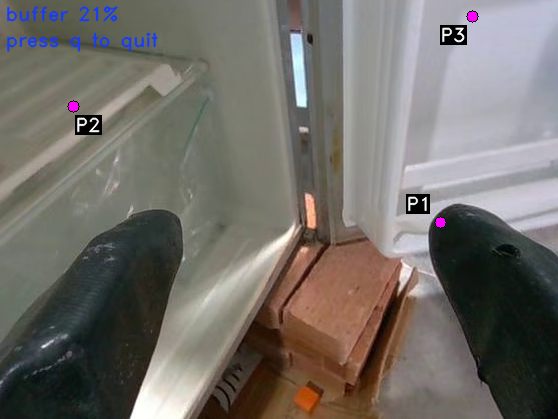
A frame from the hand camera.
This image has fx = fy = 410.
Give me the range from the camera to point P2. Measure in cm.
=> 32.5 centimetres
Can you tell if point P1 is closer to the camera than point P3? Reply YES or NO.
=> YES
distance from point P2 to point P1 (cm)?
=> 31.5 centimetres
